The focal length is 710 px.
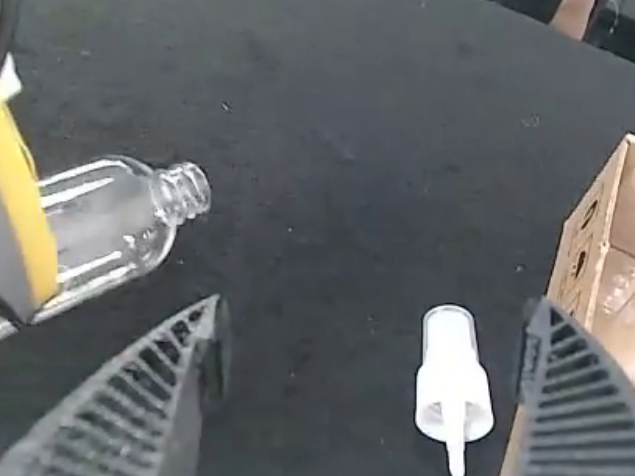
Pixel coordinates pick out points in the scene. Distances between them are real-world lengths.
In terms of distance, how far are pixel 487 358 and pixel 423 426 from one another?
0.126 ft

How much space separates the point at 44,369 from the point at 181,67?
0.143 metres

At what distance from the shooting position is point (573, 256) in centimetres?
24.8

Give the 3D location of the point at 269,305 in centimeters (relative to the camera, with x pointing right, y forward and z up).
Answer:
(-1.6, 23.4, -2.2)

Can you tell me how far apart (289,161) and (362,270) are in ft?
0.180

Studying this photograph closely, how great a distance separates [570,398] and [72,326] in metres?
0.157

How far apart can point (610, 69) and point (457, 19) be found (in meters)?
0.080

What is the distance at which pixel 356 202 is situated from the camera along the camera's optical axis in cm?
26.9

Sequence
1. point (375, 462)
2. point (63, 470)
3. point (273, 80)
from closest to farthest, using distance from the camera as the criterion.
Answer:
point (63, 470) → point (375, 462) → point (273, 80)

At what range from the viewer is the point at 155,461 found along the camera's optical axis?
93mm

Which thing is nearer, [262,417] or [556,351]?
[556,351]

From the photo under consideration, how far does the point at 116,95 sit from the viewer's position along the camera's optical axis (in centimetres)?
27.8

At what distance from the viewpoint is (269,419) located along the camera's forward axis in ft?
0.693

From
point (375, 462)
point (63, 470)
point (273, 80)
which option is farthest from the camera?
point (273, 80)

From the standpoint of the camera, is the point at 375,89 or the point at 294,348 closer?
the point at 294,348

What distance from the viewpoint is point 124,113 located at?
27.2 centimetres

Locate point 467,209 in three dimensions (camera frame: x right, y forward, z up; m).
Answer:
(0.059, 0.279, 0.011)

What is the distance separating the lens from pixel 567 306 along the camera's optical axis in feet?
0.733

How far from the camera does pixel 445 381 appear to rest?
211mm

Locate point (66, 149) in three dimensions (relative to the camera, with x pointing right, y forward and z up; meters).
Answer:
(-0.092, 0.256, 0.033)

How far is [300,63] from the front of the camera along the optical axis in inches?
12.30

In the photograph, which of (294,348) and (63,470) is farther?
(294,348)

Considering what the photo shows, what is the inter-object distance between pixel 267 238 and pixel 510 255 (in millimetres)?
92
